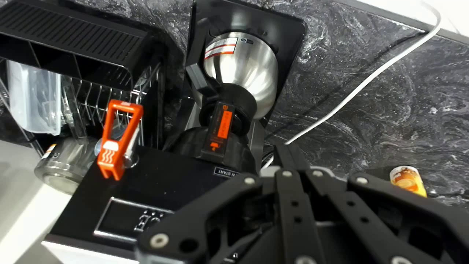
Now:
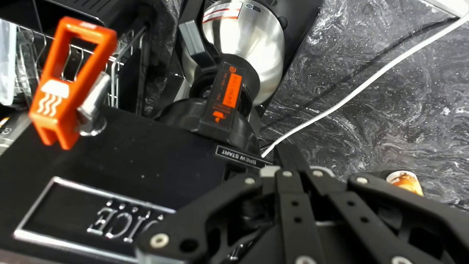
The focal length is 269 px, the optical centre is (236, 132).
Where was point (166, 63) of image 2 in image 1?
[179, 87]
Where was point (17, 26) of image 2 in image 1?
[62, 75]
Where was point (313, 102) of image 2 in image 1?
[311, 110]
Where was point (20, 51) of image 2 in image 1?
[64, 91]
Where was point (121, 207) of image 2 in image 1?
[153, 214]
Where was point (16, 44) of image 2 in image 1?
[60, 87]
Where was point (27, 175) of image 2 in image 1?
[96, 197]
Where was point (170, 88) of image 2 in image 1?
[185, 109]
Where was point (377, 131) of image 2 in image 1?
[373, 132]
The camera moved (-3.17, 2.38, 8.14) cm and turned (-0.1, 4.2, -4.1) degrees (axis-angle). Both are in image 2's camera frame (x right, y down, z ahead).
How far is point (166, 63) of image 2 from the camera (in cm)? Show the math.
Match in image 1: (179, 87)
Lens distortion: small
With the camera's turn undone = (179, 87) rotated by (0.1, -4.2, 4.1) degrees = (162, 81)
Disparity in y = 81 - 63 = 18 px
Pixels from centre = 81 - 132 = -51 px
Depth = (focal length * move down - pixels from centre * move ahead) / disparity = (269 * 2.38 - (-51) * 8.14) / 18 = (640.22 - (-415.14)) / 18 = 1055.36 / 18 = 58.6 cm
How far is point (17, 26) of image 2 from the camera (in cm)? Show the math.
Match in image 1: (62, 75)
Lens distortion: small
With the camera's turn undone = (62, 75) rotated by (0.1, -4.2, 4.1) degrees = (37, 58)
Disparity in y = 58 - 26 = 32 px
Pixels from centre = 58 - 132 = -74 px
Depth = (focal length * move down - pixels from centre * move ahead) / disparity = (269 * 2.38 - (-74) * 8.14) / 32 = (640.22 - (-602.36)) / 32 = 1242.58 / 32 = 38.8 cm
